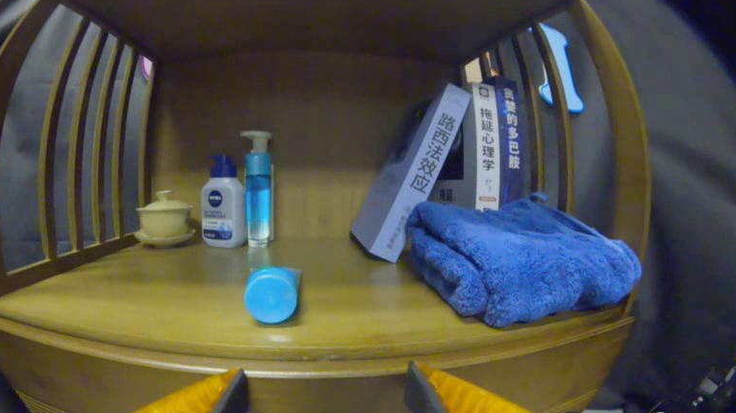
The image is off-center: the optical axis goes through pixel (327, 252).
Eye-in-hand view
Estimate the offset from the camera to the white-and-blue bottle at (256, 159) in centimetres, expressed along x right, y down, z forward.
(-9.6, -14.5, 40.3)
